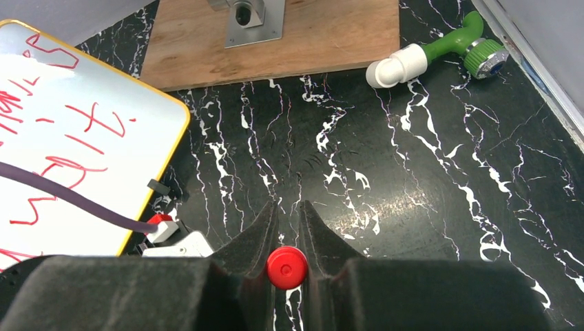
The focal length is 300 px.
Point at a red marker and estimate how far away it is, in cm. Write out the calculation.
Pixel: (287, 268)
Opposite edges: (287, 245), (287, 289)
Size in pixels = 289 − 245 = 44 px
Physical size ≈ 1.3 cm
Depth = focal length × physical size ÷ size in pixels = 300 × 1.3 ÷ 44 = 8.9 cm
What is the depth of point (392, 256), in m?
0.328
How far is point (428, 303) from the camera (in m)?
0.031
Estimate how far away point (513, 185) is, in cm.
31.1
